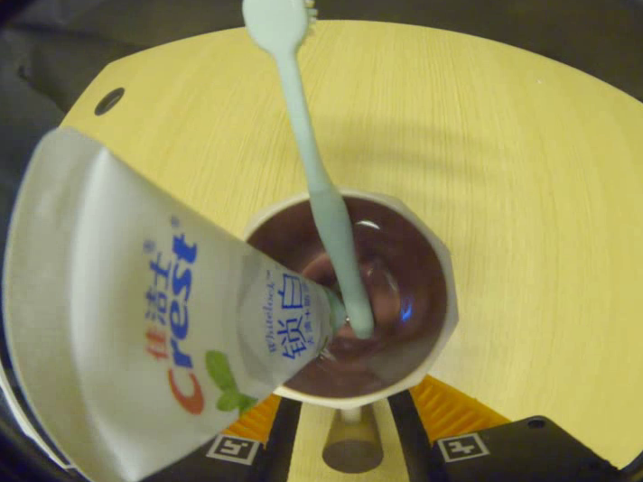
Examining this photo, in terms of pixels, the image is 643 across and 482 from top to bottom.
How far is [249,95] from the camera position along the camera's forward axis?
0.249 metres

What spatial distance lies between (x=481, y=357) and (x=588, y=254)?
147mm

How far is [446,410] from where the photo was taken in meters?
0.080

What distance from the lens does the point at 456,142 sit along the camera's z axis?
0.694 ft

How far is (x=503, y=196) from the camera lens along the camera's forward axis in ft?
0.645

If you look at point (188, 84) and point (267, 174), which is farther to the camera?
point (188, 84)

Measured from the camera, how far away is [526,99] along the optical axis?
0.706 feet

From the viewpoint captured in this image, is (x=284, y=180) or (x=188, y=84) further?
(x=188, y=84)

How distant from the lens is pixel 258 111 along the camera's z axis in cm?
24.1

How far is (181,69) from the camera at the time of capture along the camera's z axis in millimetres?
277

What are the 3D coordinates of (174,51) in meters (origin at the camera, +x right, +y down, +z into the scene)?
(-0.224, -0.309, 0.292)

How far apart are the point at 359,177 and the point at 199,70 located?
262 mm

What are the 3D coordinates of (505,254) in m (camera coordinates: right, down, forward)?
(0.138, 0.012, 0.186)

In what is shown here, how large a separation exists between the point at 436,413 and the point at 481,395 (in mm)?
132

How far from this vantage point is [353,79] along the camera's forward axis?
238 millimetres

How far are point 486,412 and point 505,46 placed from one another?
1.431 feet

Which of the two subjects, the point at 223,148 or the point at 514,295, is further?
the point at 223,148
